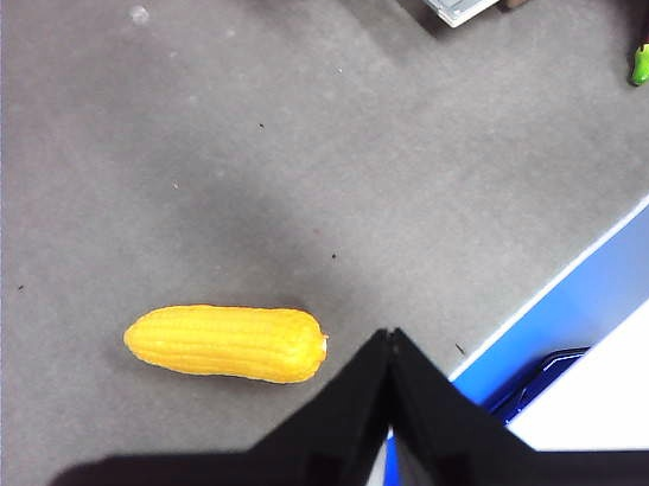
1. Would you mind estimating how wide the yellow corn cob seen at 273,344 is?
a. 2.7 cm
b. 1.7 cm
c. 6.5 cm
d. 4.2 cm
d.
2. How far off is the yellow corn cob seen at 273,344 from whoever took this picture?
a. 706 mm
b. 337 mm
b.
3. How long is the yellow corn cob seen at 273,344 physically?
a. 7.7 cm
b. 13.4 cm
b.
